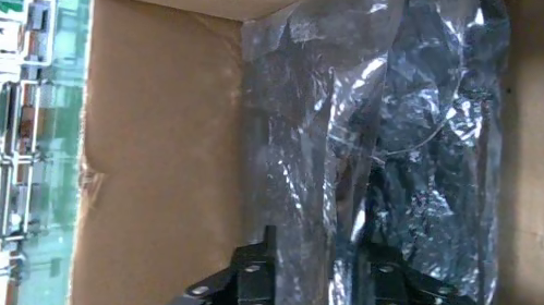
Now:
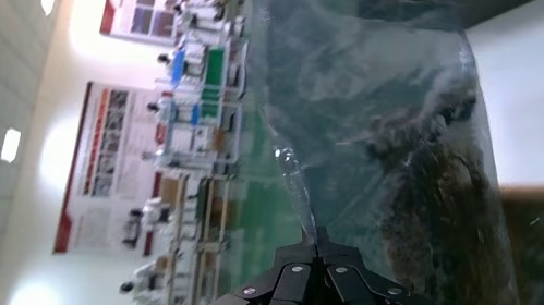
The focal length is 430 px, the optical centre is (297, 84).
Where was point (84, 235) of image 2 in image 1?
out of view
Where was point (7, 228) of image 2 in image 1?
out of view
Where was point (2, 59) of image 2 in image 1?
out of view
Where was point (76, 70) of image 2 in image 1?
out of view
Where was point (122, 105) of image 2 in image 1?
out of view
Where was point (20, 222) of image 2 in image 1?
out of view
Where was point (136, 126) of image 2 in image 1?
out of view
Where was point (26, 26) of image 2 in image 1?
out of view
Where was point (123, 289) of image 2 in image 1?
out of view
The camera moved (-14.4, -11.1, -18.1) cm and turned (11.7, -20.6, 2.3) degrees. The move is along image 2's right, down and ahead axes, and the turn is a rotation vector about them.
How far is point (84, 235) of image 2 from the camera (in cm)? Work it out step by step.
In image 1: out of view, so can't triangulate
Depth by eye: about 696.3 cm
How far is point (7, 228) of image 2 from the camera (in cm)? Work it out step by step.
In image 1: out of view, so can't triangulate
Depth by eye: about 663.7 cm
